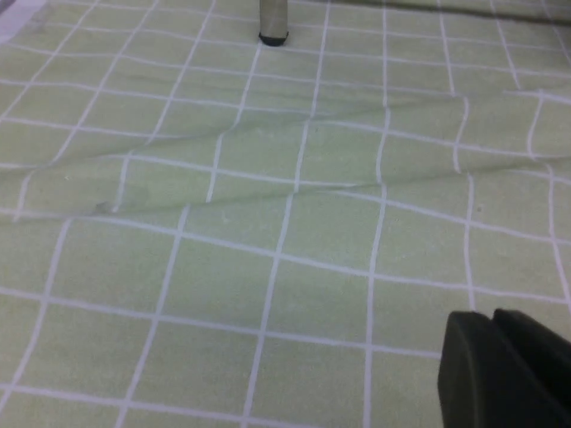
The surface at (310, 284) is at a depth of 0.263 metres.
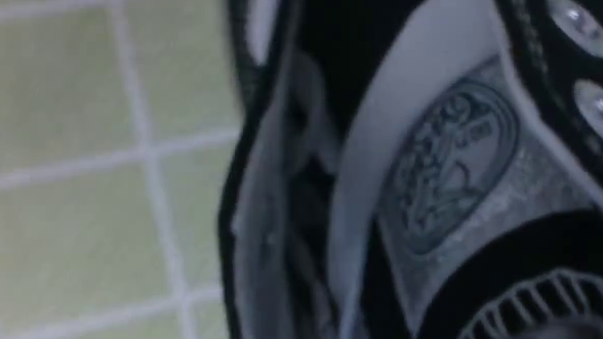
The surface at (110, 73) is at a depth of 0.256 metres.
